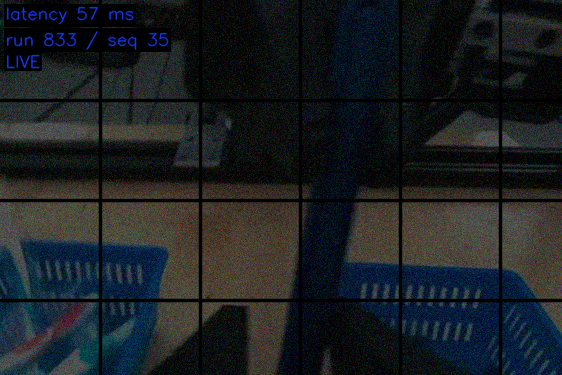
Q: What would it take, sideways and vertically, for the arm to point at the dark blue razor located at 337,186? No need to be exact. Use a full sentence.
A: The end effector points straight at the dark blue razor located at 337,186 after shifting 1cm right and 3cm up.
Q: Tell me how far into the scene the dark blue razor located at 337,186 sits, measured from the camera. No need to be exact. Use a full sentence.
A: Looking through the camera, the dark blue razor located at 337,186 is about 9cm away.
